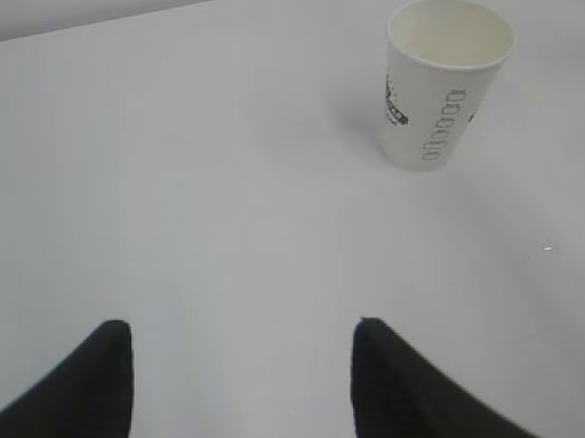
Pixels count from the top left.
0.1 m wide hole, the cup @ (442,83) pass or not yes
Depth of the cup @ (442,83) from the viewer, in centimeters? 37.8 cm
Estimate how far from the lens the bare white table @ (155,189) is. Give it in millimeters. 470 mm
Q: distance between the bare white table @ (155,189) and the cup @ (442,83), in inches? 9.4 in
